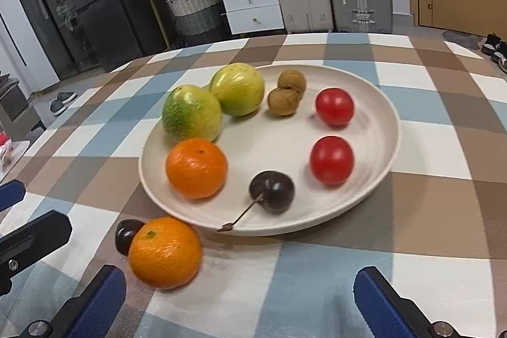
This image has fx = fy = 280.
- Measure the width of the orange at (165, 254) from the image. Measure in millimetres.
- I'd put it at 39 mm.
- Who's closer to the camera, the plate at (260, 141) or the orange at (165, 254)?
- The orange is nearer the lens.
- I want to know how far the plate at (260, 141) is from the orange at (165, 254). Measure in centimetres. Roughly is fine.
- Looks like 12 cm.
